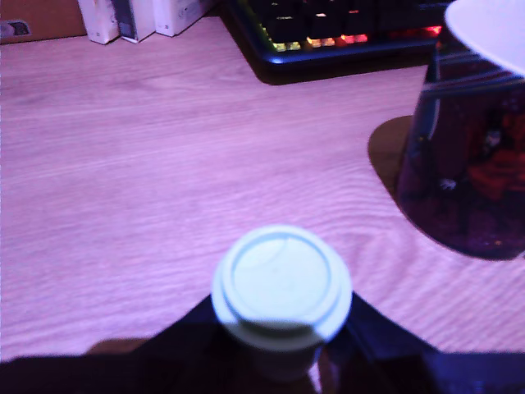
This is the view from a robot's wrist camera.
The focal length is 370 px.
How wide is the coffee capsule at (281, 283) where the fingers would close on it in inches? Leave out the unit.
1.3
